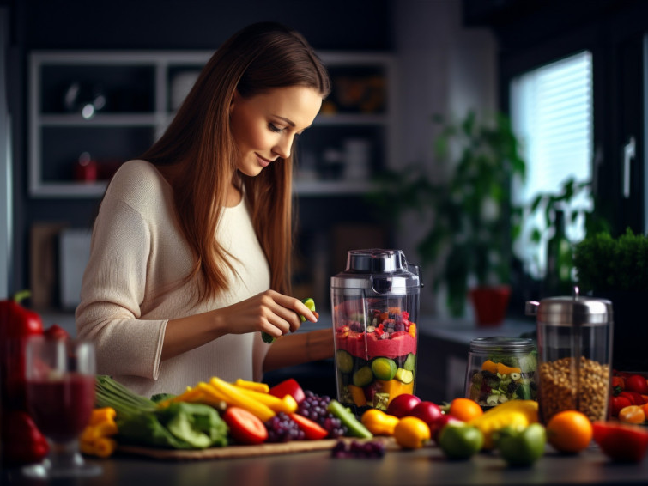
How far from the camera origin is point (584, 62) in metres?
3.36

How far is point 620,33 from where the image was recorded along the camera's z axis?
2.99 metres

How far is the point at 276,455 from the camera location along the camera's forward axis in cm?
121

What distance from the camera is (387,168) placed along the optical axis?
4741 mm

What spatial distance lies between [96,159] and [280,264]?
3.09m

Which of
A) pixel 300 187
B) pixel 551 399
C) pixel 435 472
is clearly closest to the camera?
pixel 435 472

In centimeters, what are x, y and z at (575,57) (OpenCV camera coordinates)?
(106, -78, 343)

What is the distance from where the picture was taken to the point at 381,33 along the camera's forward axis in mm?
5003

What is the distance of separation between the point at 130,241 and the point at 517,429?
0.85 metres

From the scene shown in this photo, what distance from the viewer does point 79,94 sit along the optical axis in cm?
463

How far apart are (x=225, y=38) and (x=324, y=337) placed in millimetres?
3343

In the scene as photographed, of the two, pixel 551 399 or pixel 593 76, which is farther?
pixel 593 76

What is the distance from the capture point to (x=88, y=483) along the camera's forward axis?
105 centimetres

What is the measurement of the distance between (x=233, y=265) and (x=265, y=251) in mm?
168

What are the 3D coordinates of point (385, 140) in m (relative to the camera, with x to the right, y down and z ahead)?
(0.36, -0.60, 4.80)

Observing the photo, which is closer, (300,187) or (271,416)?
(271,416)

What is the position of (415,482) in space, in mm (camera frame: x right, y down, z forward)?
(118, 306, 1046)

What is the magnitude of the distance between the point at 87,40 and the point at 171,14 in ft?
1.65

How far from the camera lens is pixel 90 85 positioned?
4.68m

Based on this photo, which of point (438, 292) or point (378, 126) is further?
point (378, 126)

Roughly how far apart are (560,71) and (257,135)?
225 cm

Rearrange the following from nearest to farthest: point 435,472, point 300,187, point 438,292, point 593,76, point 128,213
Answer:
point 435,472 < point 128,213 < point 593,76 < point 438,292 < point 300,187

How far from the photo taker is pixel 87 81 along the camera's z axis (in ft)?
15.6
